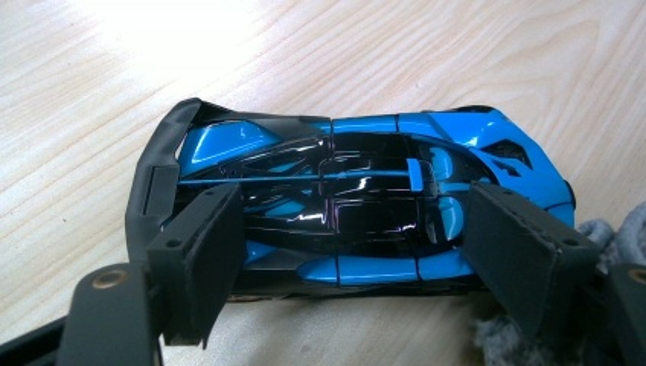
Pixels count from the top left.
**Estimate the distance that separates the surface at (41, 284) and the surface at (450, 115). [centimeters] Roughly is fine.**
17 cm

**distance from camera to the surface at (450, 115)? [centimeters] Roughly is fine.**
12 cm

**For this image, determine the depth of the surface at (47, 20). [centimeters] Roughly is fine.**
19 cm

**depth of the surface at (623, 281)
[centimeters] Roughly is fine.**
6 cm

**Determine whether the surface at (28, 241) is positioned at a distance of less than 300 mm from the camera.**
yes

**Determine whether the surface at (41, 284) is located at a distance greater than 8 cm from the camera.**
yes

